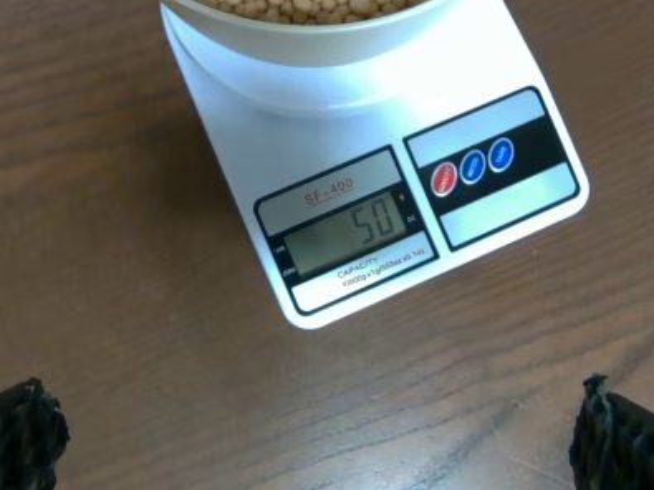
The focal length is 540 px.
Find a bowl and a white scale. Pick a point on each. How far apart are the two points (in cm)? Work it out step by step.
Bowl: at (327, 40), depth ~ 16.9 cm
White scale: at (401, 164), depth ~ 24.3 cm
Offset in the image plane ~ 4.5 cm
Depth offset = 24.3 - 16.9 = 7.4 cm
Total distance = sqrt(offset in the image plane**2 + depth offset**2) = sqrt(4.5**2 + 7.4**2) = 8.7 cm
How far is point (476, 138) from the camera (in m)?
0.25
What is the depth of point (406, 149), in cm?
24.4
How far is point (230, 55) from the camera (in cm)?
22.9
